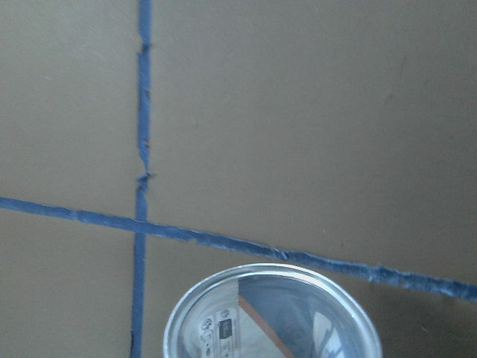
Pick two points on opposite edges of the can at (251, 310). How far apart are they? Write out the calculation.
Physical span ~ 8.6 cm
Endpoints: (173, 310), (363, 310)
Span in the image = 363 - 173 = 190 px
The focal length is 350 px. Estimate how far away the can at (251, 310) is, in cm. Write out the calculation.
Depth = focal length * physical span / span in the image = 350 * 8.6 / 190 = 15.8 cm
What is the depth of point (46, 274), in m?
0.301
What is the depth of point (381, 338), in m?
0.225
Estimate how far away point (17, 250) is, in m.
0.307
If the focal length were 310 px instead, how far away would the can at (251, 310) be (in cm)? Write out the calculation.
Depth = focal length * physical span / span in the image = 310 * 8.6 / 190 = 14.0 cm
